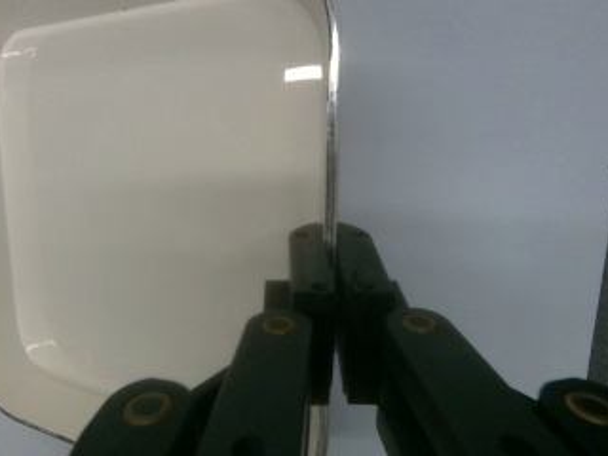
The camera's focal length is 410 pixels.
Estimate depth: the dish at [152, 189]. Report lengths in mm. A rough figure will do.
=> about 149 millimeters
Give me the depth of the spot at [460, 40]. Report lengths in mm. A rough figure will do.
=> about 158 millimeters
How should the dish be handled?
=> Hold the rim firmly and keep it level.
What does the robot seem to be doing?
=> It seems to be gripping a dish by its rim, perhaps to pick it up or move it.
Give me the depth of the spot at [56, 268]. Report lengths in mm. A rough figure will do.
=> about 166 millimeters
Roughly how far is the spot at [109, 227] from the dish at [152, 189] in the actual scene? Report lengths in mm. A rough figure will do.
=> about 27 millimeters
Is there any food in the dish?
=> No, the dish is empty.
